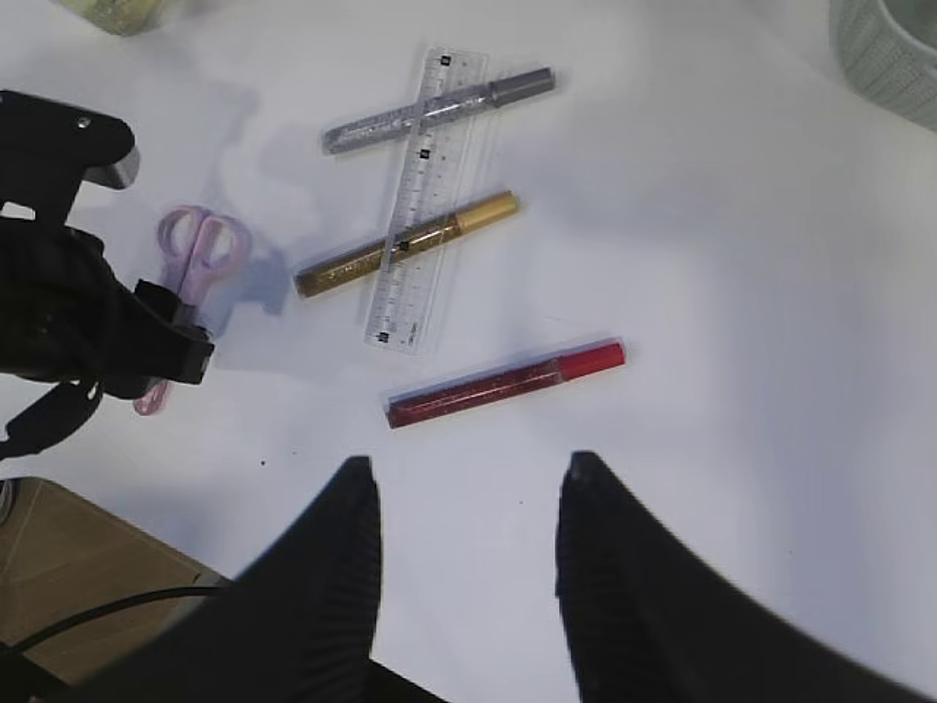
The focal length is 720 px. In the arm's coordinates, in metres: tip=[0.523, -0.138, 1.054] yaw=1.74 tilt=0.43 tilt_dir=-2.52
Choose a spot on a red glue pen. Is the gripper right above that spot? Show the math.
Red glue pen: pixel (505, 381)
Going straight down, the gripper lands at: (553, 351)
Gap right in the image ≈ -0.024 m
Gap up in the image ≈ -0.015 m
Image right, in the arm's axes = (cos(yaw), sin(yaw)) = (cos(1.74), sin(1.74)) = (-0.168, 0.986)
Image up, in the arm's axes = (-sin(yaw), cos(yaw)) = (-0.986, -0.168)
Move = gap right × image right + gap up × image up = -0.024 × (-0.168, 0.986) + (-0.015) × (-0.986, -0.168) = (0.019, -0.021) m
Target = tip + move = (0.523, -0.138) + (0.019, -0.021) = (0.542, -0.159) m
Distance to move = √(0.019² + (-0.021)²) = 0.028 m
Lined up (within 0.02 m)? 0.028 ≥ 0.02, so no
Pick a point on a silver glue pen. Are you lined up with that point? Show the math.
Silver glue pen: pixel (441, 107)
Going straight down, the gripper lands at: (553, 351)
Gap right in the image ≈ -0.060 m
Gap up in the image ≈ 0.130 m
Image right, in the arm's axes = (cos(yaw), sin(yaw)) = (cos(1.74), sin(1.74)) = (-0.168, 0.986)
Image up, in the arm's axes = (-sin(yaw), cos(yaw)) = (-0.986, -0.168)
Move = gap right × image right + gap up × image up = -0.060 × (-0.168, 0.986) + 0.130 × (-0.986, -0.168) = (-0.118, -0.081) m
Target = tip + move = (0.523, -0.138) + (-0.118, -0.081) = (0.405, -0.219) m
Distance to move = √((-0.118)² + (-0.081)²) = 0.143 m
Lined up (within 0.02 m)? 0.143 ≥ 0.02, so no
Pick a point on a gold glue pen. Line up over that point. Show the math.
Gold glue pen: pixel (403, 243)
Going straight down, the gripper lands at: (553, 351)
Gap right in the image ≈ -0.080 m
Gap up in the image ≈ 0.057 m
Image right, in the arm's axes = (cos(yaw), sin(yaw)) = (cos(1.74), sin(1.74)) = (-0.168, 0.986)
Image up, in the arm's axes = (-sin(yaw), cos(yaw)) = (-0.986, -0.168)
Move = gap right × image right + gap up × image up = -0.080 × (-0.168, 0.986) + 0.057 × (-0.986, -0.168) = (-0.043, -0.088) m
Target = tip + move = (0.523, -0.138) + (-0.043, -0.088) = (0.480, -0.226) m
Distance to move = √((-0.043)² + (-0.088)²) = 0.098 m
Lined up to begin with (within 0.02 m)? 0.098 ≥ 0.02, so no
